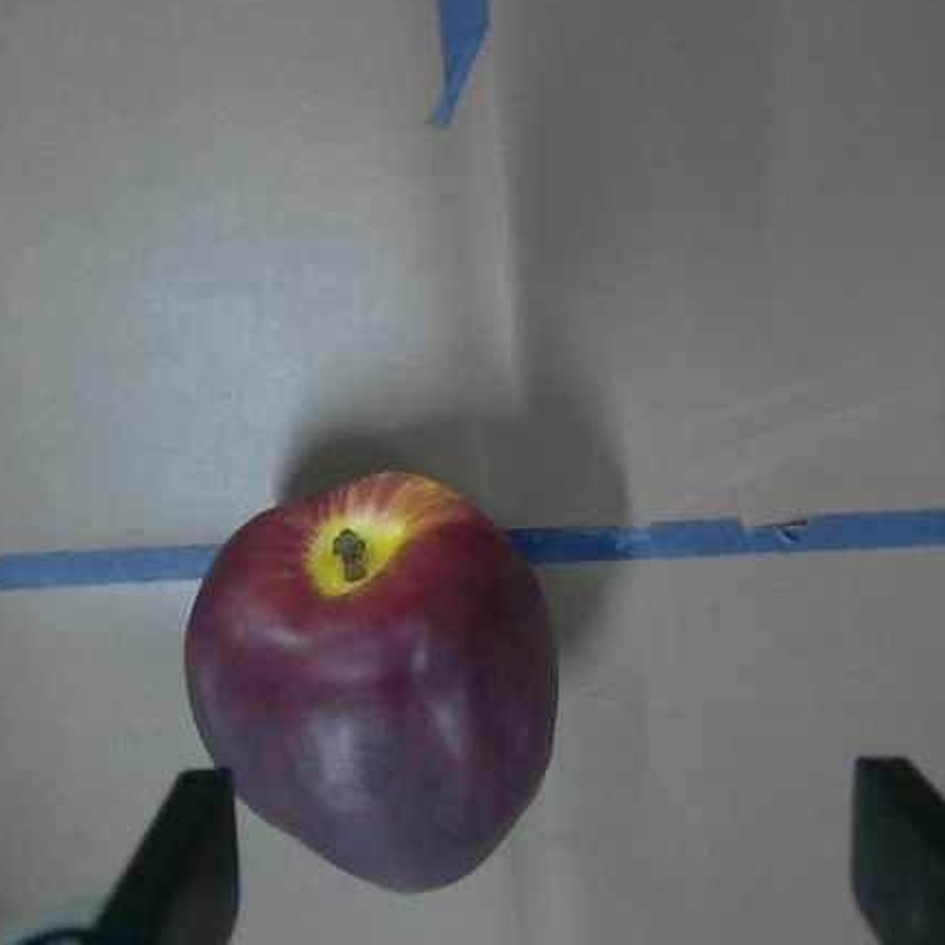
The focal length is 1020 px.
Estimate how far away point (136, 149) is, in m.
0.214
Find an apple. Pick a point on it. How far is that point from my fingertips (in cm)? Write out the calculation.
Where the fingertips would meet: pixel (537, 786), depth ≈ 16.0 cm
Apple: pixel (374, 640), depth ≈ 18.3 cm
Forward = object depth - fingertip depth = 18.3 - 16.0 = 2.3 cm
Right of the fingertips ≈ -2.8 cm
Down from the fingertips ≈ -1.8 cm
Total distance = √(forward² + right² + down²) = √(2.3² + (-2.8)² + (-1.8)²) = 4.0 cm
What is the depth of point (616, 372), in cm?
22.3
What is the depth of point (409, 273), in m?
0.219
